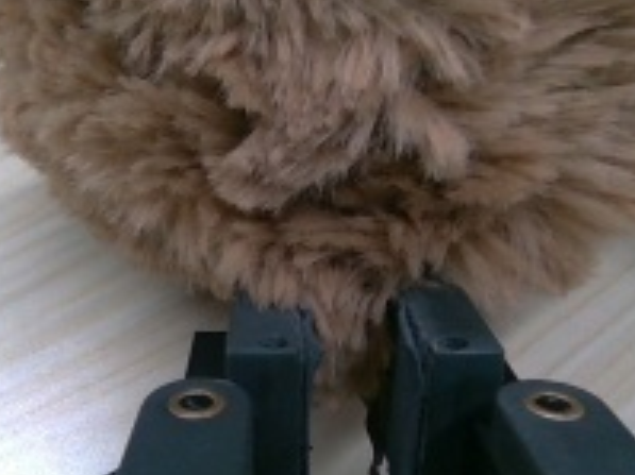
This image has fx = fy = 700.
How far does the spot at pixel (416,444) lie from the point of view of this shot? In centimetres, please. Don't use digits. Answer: eight centimetres
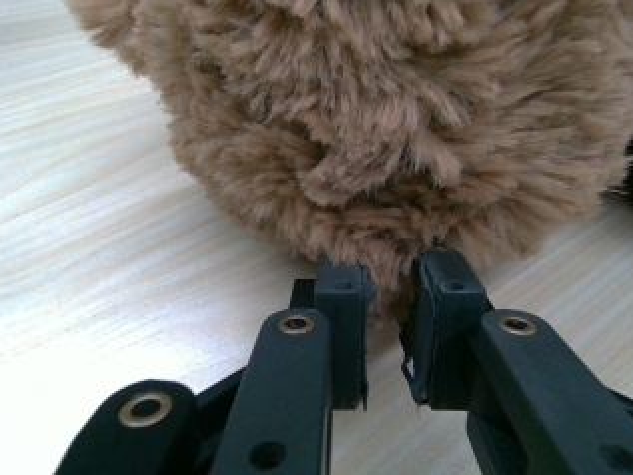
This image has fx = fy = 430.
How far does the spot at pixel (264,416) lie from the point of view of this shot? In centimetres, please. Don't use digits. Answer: five centimetres
